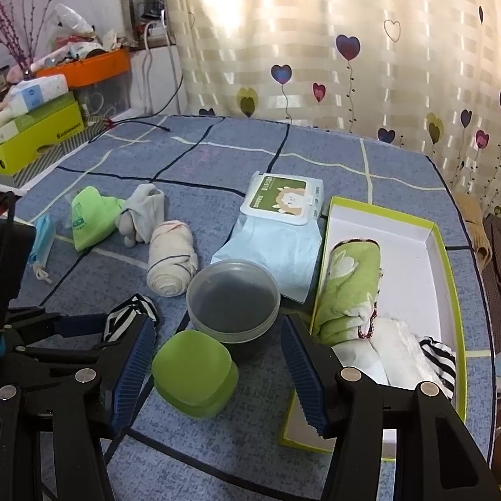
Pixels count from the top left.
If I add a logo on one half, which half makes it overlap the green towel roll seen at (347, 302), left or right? right
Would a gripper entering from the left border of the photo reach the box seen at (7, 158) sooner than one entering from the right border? yes
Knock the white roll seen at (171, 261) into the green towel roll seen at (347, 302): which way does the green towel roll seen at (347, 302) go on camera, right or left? right
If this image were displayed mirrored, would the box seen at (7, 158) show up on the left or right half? right
